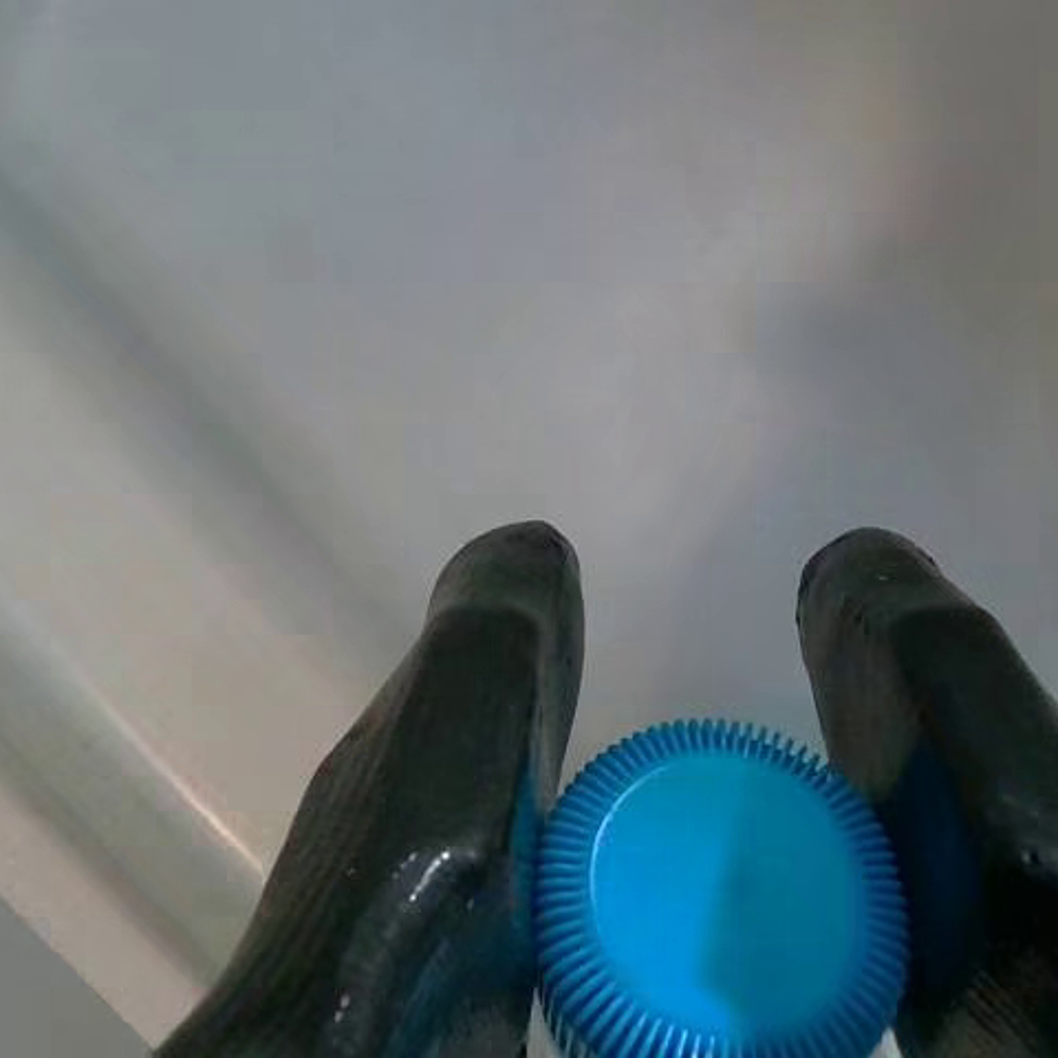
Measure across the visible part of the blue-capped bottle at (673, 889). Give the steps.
Real size ≈ 2.7 cm
Edge pixels: (538, 889), (900, 889)
Size in pixels = 900 - 538 = 362 px
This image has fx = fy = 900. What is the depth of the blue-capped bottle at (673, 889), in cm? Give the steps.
Depth = focal length * real size / size in pixels = 900 * 2.7 / 362 = 6.7 cm
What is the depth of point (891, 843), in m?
0.07
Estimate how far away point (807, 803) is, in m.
0.07
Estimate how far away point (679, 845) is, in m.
0.07
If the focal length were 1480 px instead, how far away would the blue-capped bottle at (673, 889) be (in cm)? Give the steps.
Depth = focal length * real size / size in pixels = 1480 * 2.7 / 362 = 11.0 cm
